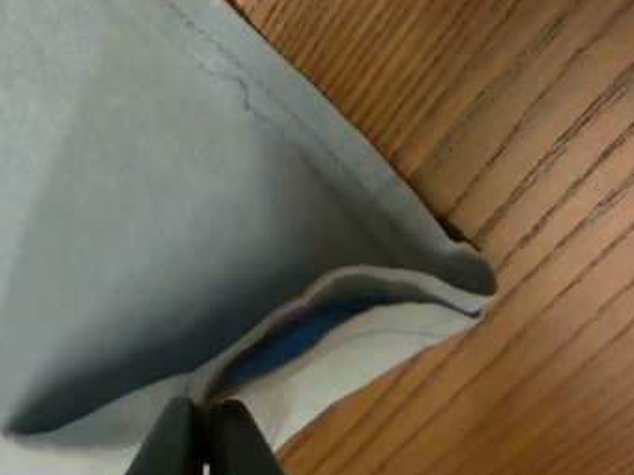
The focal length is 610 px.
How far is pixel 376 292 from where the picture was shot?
18.1 cm

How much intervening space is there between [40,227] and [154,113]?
0.06 meters

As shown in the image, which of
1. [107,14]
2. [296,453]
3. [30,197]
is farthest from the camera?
[296,453]

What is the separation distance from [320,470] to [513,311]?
0.09m

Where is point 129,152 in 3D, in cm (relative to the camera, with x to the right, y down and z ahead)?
(-5.4, -2.4, 16.7)

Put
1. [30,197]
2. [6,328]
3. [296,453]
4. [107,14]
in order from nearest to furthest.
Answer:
[107,14]
[30,197]
[6,328]
[296,453]

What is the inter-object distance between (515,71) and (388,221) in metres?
0.05

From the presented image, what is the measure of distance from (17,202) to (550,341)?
165 mm

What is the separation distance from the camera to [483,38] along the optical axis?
150mm

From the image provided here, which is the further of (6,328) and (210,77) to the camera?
(6,328)

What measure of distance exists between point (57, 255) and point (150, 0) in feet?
0.29

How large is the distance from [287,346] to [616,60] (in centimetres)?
11.1

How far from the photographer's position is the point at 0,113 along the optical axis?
0.16 metres

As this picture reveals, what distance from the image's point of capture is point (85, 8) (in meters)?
0.15

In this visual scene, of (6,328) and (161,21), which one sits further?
(6,328)

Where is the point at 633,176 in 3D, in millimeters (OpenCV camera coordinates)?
(77, -15, 166)

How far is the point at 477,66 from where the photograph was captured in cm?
15.3

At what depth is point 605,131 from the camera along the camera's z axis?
0.526 ft

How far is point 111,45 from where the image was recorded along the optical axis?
0.15 meters

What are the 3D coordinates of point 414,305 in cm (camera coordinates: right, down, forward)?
(2.6, 1.9, 18.0)

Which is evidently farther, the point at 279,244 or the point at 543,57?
the point at 279,244

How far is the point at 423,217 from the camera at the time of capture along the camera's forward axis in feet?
0.57

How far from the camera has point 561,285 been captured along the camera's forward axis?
0.18 m
